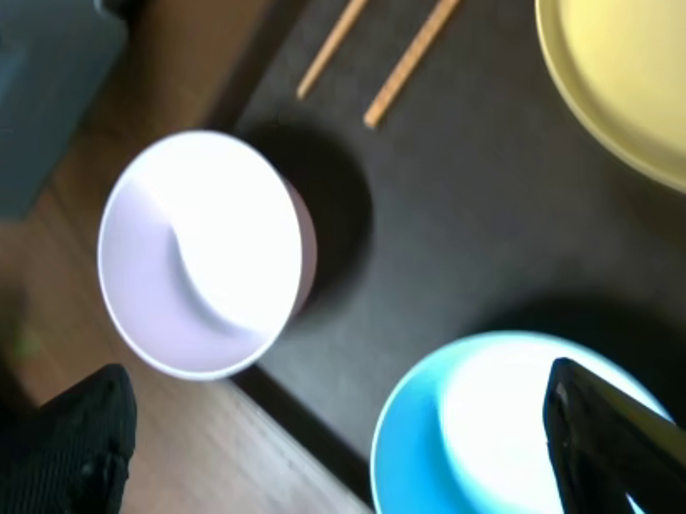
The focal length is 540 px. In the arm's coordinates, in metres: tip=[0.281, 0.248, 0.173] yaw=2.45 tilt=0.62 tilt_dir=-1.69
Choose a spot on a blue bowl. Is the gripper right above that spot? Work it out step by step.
Blue bowl: pixel (424, 483)
Spot straight below the gripper: (465, 314)
Offset right in the picture ≈ -0.016 m
Offset up in the picture ≈ -0.076 m
Picture right, in the arm's axes = (cos(yaw), sin(yaw)) = (cos(2.45), sin(2.45)) = (-0.770, 0.638)
Picture up, in the arm's axes = (-sin(yaw), cos(yaw)) = (-0.638, -0.770)
Move = offset right × picture right + offset up × picture up = -0.016 × (-0.770, 0.638) + (-0.076) × (-0.638, -0.770) = (0.061, 0.048) m
Target = tip + move = (0.281, 0.248) + (0.061, 0.048) = (0.342, 0.296) m
Length of the move = √(0.061² + 0.048²) = 0.078 m
Lined up (within 0.02 m)? 0.078 ≥ 0.02, so no
